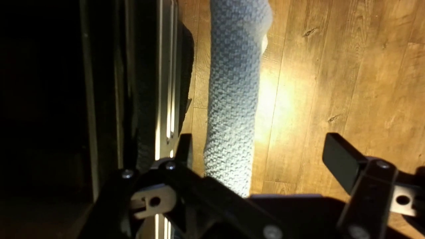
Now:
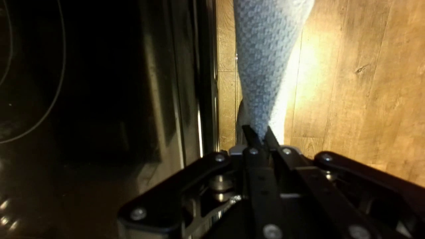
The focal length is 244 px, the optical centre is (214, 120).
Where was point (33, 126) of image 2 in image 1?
out of view
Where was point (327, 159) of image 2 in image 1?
on the gripper
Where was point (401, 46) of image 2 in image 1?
[370, 101]
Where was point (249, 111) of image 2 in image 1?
moved
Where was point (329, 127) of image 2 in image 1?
[302, 174]
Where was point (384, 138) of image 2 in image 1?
hidden
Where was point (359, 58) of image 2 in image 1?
[331, 108]
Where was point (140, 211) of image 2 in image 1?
on the gripper
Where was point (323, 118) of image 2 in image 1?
[296, 163]
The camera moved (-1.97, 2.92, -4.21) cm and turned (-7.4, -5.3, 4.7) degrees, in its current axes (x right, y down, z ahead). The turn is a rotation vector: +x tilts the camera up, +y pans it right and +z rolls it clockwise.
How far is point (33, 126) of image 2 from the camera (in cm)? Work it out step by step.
Match in image 1: out of view, so can't triangulate
Estimated depth ≈ 20.3 cm
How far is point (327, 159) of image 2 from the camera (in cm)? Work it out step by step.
Match in image 1: it moves with the camera, so can't triangulate
Estimated depth ≈ 12.0 cm
